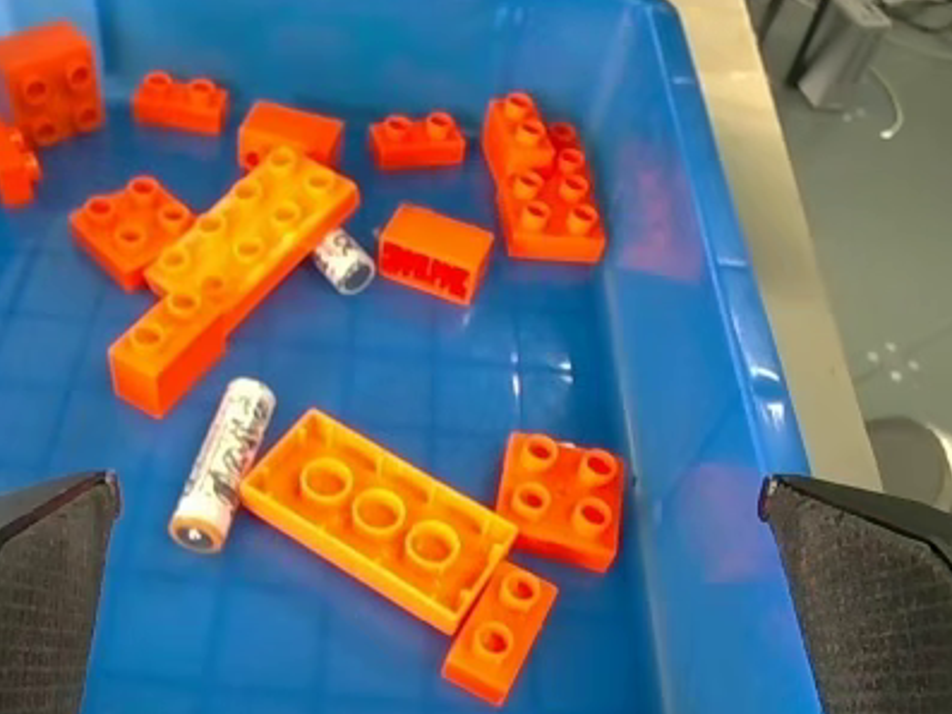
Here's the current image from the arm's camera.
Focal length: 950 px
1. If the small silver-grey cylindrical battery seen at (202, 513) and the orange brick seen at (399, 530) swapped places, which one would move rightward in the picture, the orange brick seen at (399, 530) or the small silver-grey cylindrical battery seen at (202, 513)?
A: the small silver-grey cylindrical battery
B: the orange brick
A
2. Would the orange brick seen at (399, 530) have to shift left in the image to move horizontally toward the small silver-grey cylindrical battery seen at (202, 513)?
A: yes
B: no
A
